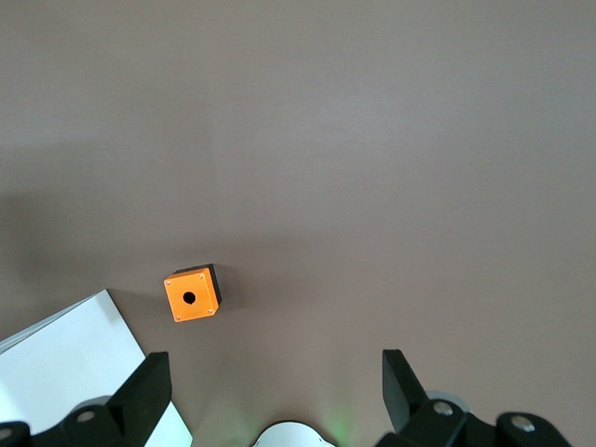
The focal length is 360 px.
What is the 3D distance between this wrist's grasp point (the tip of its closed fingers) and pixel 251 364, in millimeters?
582

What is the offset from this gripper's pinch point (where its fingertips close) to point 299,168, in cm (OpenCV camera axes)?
(0.9, -16.0, 47.4)

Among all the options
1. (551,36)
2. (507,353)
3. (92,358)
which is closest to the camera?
(92,358)

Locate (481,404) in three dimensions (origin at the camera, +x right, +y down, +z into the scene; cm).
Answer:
(36.1, 35.7, 70.9)

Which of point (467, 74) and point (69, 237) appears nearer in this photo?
point (467, 74)

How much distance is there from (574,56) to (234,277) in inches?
27.60

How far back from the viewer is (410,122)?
24.53 inches

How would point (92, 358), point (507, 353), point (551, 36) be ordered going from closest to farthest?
point (92, 358) < point (551, 36) < point (507, 353)

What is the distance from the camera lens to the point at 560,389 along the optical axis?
0.70m

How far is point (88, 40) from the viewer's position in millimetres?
607

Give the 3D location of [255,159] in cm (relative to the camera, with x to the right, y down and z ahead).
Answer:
(-7.8, -11.5, 63.6)

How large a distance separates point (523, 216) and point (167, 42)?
0.70 m

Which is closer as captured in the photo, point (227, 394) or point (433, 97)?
point (433, 97)

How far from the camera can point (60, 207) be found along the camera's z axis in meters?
0.65

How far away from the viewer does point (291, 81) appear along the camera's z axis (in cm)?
61.4

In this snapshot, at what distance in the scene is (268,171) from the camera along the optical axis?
2.098 ft

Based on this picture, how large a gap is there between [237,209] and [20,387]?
15.13 inches

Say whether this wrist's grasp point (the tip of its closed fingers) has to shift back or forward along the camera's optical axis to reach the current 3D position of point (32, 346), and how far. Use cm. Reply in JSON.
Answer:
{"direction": "forward", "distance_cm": 30.1}

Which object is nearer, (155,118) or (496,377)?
(155,118)

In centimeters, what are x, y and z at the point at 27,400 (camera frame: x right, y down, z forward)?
(-32.6, 21.1, 42.8)

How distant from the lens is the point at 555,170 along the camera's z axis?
0.63 m

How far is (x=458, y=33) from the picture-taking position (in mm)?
599

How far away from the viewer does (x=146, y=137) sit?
24.88 inches

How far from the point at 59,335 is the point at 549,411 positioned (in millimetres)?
891

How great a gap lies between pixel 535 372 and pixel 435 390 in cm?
19.8

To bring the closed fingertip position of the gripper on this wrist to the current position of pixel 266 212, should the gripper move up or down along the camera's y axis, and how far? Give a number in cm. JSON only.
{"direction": "up", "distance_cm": 8.2}

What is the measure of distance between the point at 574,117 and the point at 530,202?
16.0 centimetres
